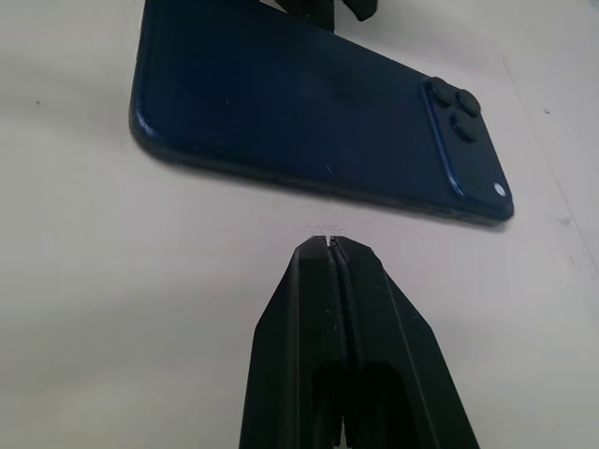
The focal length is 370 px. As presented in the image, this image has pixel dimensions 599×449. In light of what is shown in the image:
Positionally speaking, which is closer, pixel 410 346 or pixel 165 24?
pixel 410 346

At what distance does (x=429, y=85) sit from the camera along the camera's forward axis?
18.6 cm

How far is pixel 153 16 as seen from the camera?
0.400 feet

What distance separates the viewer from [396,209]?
0.150 meters

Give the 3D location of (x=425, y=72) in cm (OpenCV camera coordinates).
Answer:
(7.3, -8.4, 20.5)

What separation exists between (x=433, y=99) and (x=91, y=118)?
15.3 cm

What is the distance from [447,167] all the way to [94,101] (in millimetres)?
142

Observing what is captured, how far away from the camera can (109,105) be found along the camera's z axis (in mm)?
109

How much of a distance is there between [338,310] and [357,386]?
1.3 centimetres

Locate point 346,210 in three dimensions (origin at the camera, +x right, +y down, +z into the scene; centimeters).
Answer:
(1.8, -0.5, 13.0)

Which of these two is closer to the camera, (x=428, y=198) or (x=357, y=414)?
(x=357, y=414)

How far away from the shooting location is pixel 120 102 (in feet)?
0.362

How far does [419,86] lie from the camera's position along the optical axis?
0.183 meters

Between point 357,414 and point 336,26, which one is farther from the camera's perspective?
point 336,26

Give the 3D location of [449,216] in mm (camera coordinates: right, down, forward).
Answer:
(68, -3, 162)

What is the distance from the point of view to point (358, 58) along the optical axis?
6.62 inches

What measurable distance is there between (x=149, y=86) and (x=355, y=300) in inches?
3.56

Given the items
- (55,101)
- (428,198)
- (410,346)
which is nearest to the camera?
(410,346)

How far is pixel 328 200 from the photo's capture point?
0.127 metres

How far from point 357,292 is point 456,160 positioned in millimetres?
129

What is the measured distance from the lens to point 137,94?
4.31 inches

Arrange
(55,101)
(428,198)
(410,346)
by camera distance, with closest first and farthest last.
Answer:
(410,346) < (55,101) < (428,198)

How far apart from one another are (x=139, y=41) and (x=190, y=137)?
3.9 centimetres
